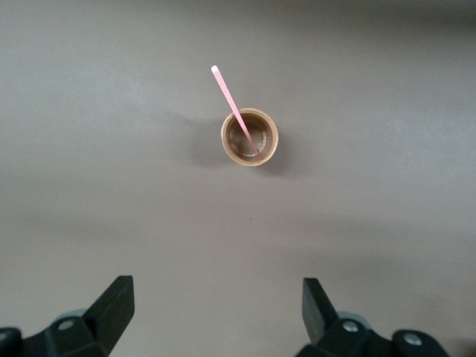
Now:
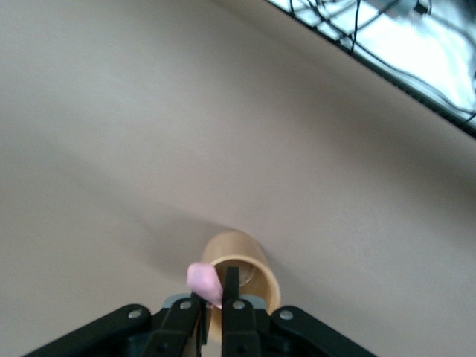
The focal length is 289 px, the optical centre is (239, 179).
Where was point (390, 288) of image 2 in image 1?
[368, 115]
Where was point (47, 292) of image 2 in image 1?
[135, 211]
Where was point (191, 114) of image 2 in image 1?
[175, 50]
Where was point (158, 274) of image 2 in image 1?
[200, 170]
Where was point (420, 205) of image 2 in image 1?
[368, 43]
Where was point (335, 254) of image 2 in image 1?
[317, 106]
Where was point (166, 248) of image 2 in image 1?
[198, 150]
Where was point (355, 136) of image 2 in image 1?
[297, 13]
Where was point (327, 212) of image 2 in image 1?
[299, 78]
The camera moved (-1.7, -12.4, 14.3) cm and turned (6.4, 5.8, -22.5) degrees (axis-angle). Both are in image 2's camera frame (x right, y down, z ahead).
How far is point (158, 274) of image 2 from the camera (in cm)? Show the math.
Match in image 1: (200, 170)
Lens distortion: small
With the camera's turn undone = (200, 170) rotated by (-6.4, -5.8, 22.5) degrees = (171, 181)
Shift in y = 181 - 274 = -93 px
Pixels from centre = 181 - 179 = 2 px
Depth = (focal length × move down - pixels from centre × move ahead) / shift = (289 × (-12.4) - 2 × 14.3) / (-93) = (-3583.6 - 28.6) / (-93) = -3612.2 / (-93) = 38.8 cm
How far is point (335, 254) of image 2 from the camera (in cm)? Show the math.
Match in image 1: (317, 106)
Lens distortion: small
With the camera's turn undone = (317, 106) rotated by (-6.4, -5.8, 22.5) degrees = (301, 168)
Shift in y = 168 - 254 = -86 px
Pixels from centre = 168 - 179 = -11 px
Depth = (focal length × move down - pixels from centre × move ahead) / shift = (289 × (-12.4) - (-11) × 14.3) / (-86) = (-3583.6 - (-157.3)) / (-86) = -3426.3 / (-86) = 39.8 cm
